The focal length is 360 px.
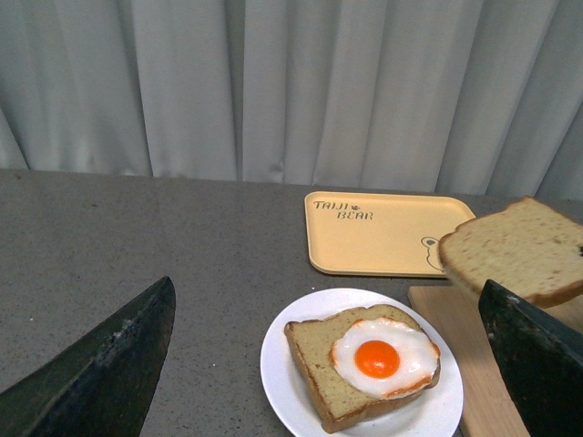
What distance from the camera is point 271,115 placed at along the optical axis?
26.26 inches

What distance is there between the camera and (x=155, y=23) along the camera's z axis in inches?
22.90

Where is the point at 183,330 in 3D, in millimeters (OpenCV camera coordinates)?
(-125, 125, 423)

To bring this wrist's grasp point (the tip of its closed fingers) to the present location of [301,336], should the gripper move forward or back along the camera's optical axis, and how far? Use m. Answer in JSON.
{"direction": "forward", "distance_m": 0.256}

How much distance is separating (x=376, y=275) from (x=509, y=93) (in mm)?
421

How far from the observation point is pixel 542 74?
64.3cm

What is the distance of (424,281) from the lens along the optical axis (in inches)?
20.61

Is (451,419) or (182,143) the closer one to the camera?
(451,419)

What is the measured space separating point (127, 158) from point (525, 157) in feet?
2.644

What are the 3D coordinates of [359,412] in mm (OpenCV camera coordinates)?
(58, 161, 308)

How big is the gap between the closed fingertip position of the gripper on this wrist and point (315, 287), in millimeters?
404

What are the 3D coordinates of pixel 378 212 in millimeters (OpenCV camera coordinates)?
(162, -21, 674)

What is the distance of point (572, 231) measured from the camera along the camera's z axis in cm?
32.4

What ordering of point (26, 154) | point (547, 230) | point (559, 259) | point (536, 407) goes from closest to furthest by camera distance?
point (536, 407), point (559, 259), point (547, 230), point (26, 154)

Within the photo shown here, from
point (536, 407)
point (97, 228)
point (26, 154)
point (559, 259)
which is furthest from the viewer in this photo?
point (26, 154)

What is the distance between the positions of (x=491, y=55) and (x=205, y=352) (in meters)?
0.653

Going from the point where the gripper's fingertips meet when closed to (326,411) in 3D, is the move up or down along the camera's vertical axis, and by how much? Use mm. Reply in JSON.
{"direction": "down", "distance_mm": 134}

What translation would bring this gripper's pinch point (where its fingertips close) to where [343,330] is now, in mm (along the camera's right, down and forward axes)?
(43, 83, 257)

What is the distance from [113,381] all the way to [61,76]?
74.3 cm

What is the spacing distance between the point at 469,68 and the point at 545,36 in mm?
124

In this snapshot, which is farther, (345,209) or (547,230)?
(345,209)

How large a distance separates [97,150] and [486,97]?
0.744 metres

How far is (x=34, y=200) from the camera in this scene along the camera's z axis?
0.647 m

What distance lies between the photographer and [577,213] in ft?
2.367

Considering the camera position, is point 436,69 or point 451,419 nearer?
point 451,419

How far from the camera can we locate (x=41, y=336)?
406 millimetres

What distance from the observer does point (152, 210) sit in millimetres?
638
